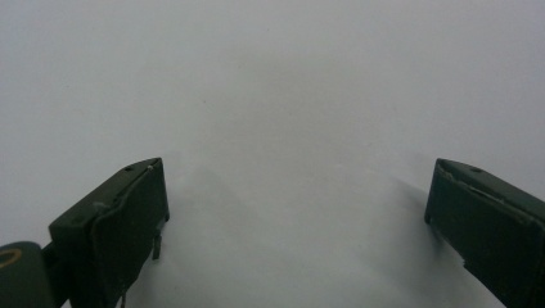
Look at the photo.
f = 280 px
Estimate the camera's range to pixel column 88, row 102. -> 4.8 inches
From this vantage point, how far off is pixel column 124, row 271? -> 2.5 inches
Taking pixel column 151, row 167 as the closer one, how much farther is pixel column 198, row 25? -> 2.7 inches
Can you tell if pixel column 234, row 64 is closer to the camera than pixel column 170, row 238? -> no
How far would I have to move to get from pixel column 170, row 238 to pixel column 41, row 239 in a straight line? -> 1.8 inches
